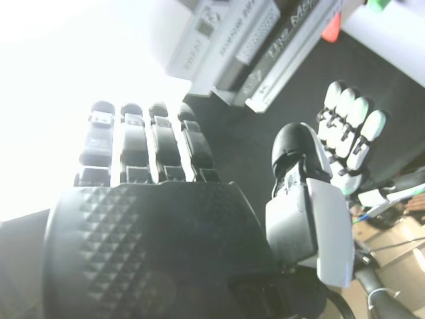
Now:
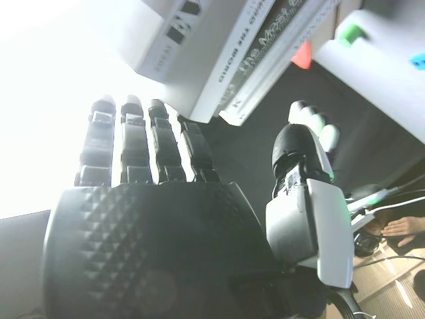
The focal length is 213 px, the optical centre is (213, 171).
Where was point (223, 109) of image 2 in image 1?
[249, 96]
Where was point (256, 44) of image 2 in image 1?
[288, 23]
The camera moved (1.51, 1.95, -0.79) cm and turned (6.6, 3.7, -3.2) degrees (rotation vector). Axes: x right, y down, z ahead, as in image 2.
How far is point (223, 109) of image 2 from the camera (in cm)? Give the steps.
Match in image 1: (249, 96)
Lens distortion: small
Without the rotation = (249, 96) rotated by (-6.6, -3.7, 3.2) degrees = (237, 125)
Disparity in y = 125 − 109 = 16 px
Pixels from centre = 125 − 171 = -46 px
Depth = (focal length × move down − pixels from centre × move ahead) / disparity = (213 × 1.95 − (-46) × (-0.79)) / 16 = (415.35 − 36.34) / 16 = 379.01 / 16 = 23.7 cm
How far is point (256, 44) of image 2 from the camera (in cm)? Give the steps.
Match in image 1: (288, 23)
Lens distortion: too large to triangulate
Depth ≈ 18.7 cm
